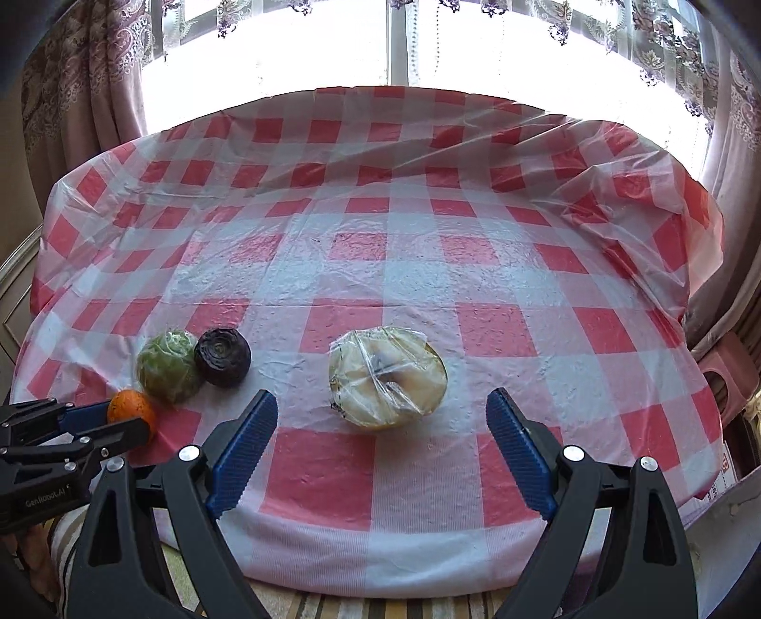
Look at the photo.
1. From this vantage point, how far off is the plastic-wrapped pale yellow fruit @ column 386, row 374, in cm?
14.9 cm
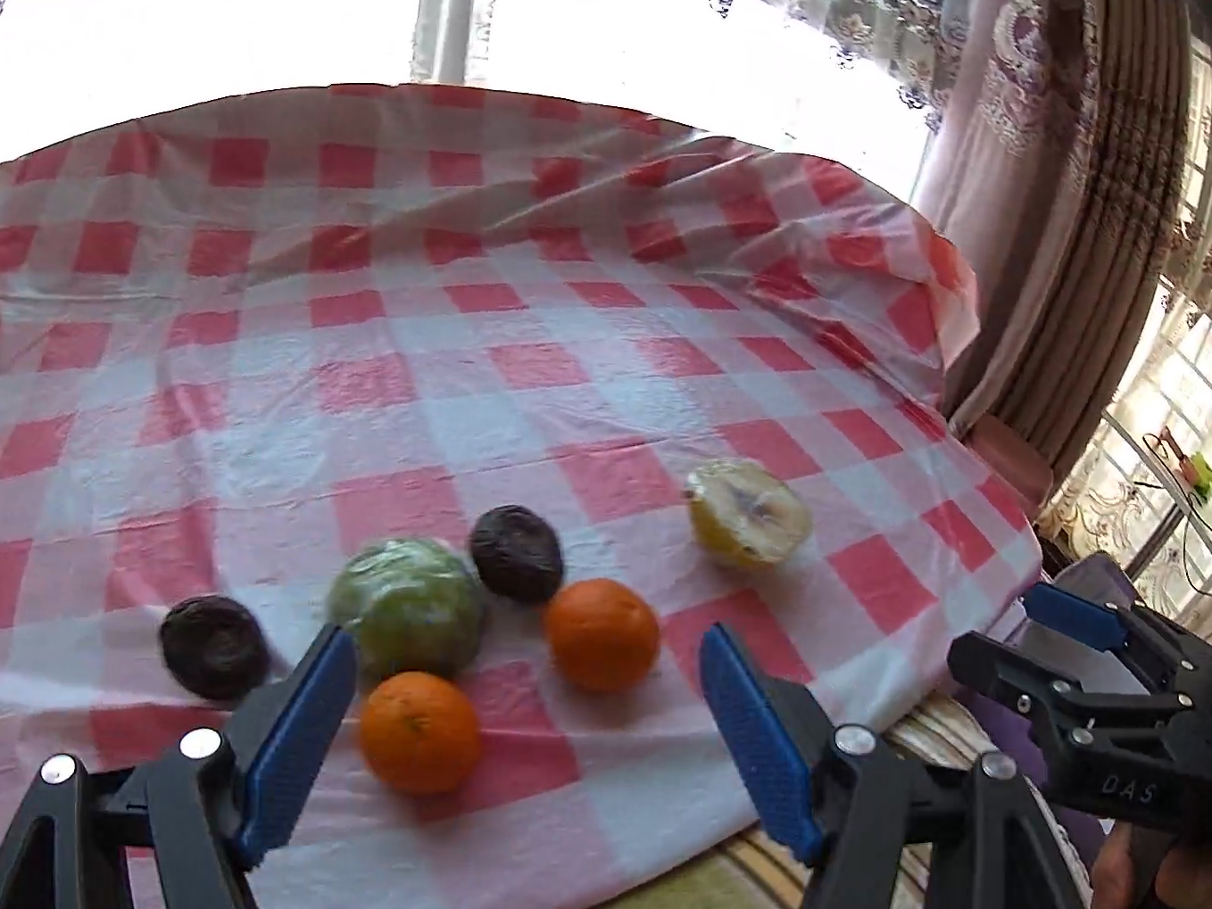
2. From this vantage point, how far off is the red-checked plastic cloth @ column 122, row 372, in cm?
29.8 cm
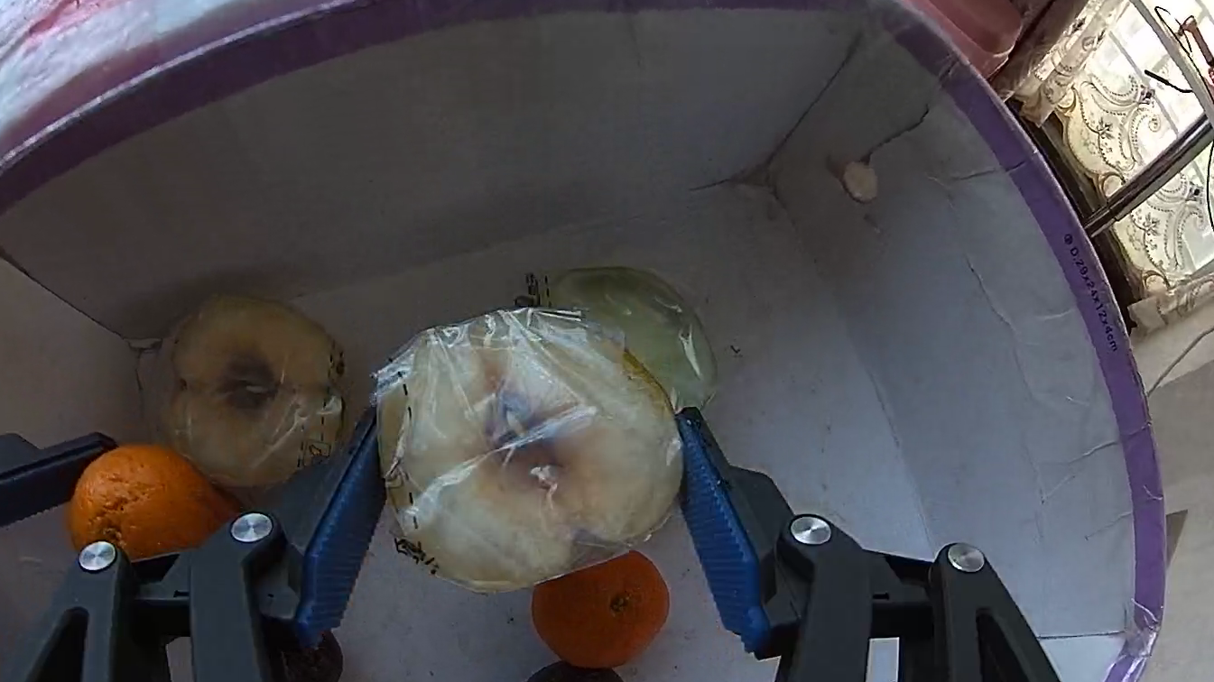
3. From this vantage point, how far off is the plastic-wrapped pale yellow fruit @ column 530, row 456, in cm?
10.4 cm
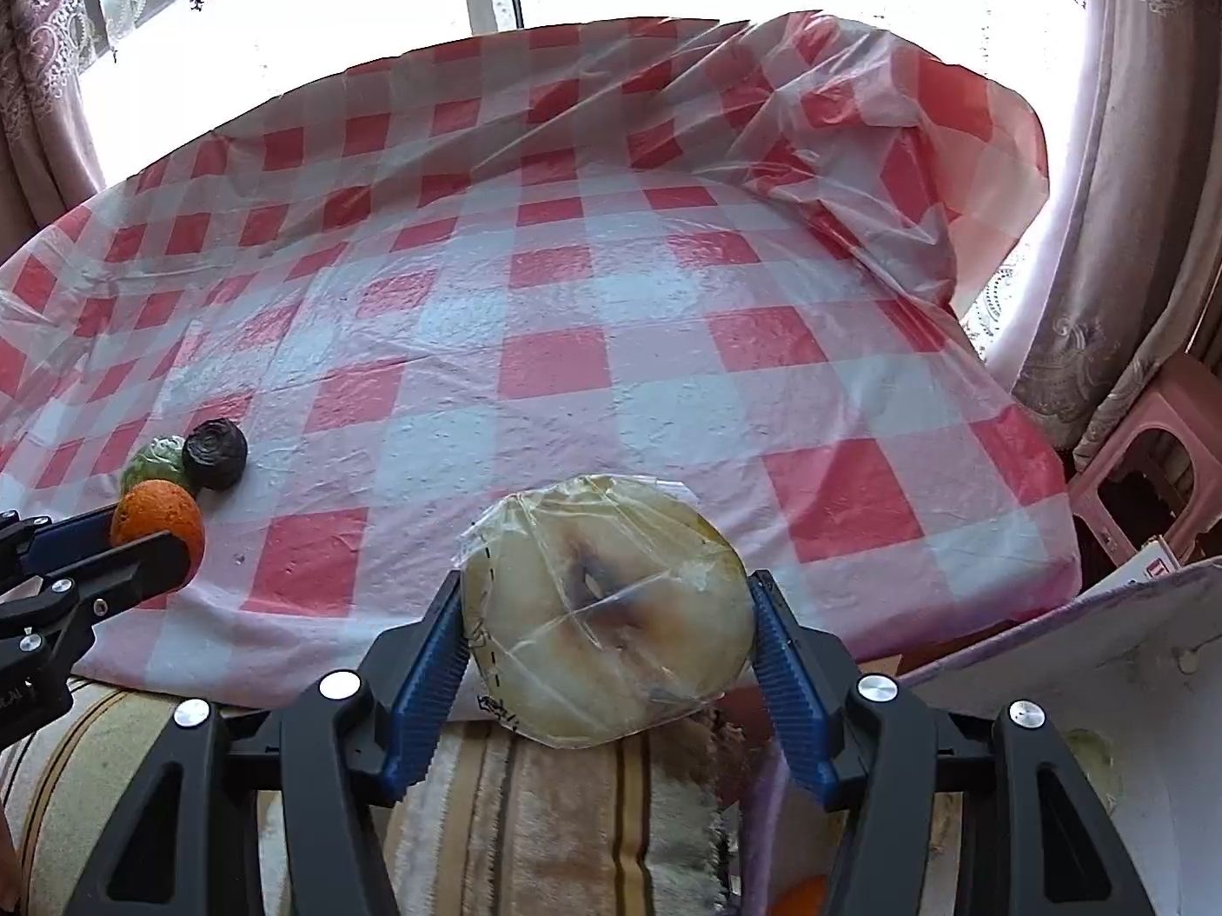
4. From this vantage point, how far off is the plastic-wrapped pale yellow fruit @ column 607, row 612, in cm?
10.6 cm
